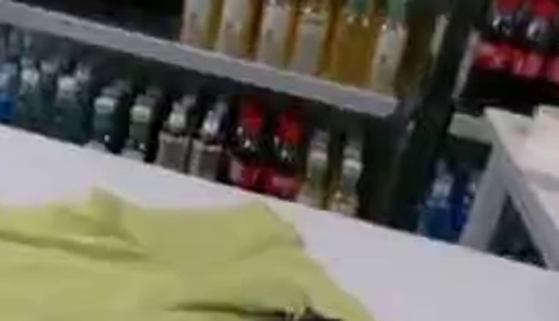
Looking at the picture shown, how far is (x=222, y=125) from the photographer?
1.367 meters

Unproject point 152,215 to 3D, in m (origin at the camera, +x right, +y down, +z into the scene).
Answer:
(-0.092, 0.040, 0.489)

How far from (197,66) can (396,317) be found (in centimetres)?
89.1

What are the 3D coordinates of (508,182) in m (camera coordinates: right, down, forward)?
(0.300, 0.030, 0.885)

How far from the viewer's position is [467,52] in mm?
1133

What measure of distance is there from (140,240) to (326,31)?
34.10 inches

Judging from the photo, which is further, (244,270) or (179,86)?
(179,86)

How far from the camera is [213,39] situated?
127.7 centimetres

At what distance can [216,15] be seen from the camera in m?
1.263

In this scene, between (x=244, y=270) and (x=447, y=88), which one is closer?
(x=244, y=270)

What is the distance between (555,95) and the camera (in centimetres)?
127.3

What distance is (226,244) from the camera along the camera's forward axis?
1.588 feet

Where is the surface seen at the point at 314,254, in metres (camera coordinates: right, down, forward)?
(0.026, 0.071, 0.511)

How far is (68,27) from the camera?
126.8 centimetres

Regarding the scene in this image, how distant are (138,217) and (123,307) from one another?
0.098 metres

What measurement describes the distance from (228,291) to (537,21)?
1.015m

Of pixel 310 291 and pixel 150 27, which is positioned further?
pixel 150 27

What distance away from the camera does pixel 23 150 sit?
56.0cm

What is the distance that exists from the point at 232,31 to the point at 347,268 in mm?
837

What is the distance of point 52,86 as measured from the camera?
4.485 feet

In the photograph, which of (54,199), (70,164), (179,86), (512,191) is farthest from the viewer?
(179,86)

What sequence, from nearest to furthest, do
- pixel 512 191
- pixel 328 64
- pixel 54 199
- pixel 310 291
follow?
pixel 310 291 < pixel 54 199 < pixel 512 191 < pixel 328 64

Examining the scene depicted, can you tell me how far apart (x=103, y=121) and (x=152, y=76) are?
21.1 centimetres
